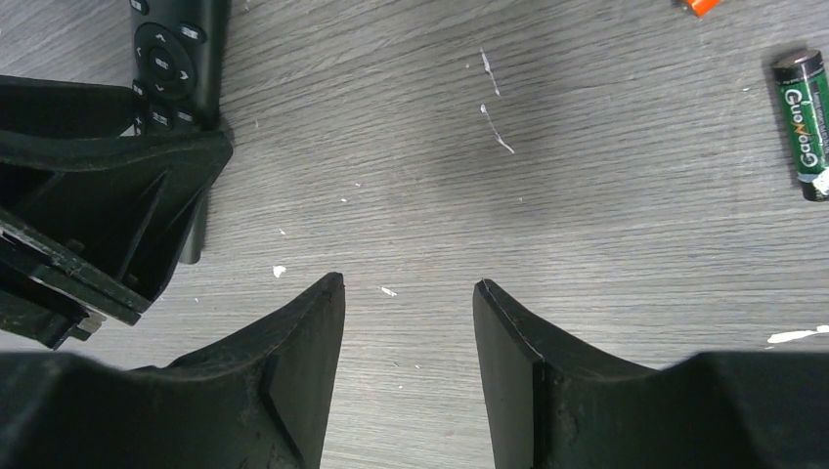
Robot, how far forward along the tool axis is the dark green battery from your fingertips? Roughly 0.024 meters ahead of the tips.
how far is the remote control at (180, 26) in front of gripper along the direction its pointing Approximately 0.080 meters.
Lateral shift needed to align the end effector with the remote control at (180, 26)? I'd say 0.087 meters to the left.
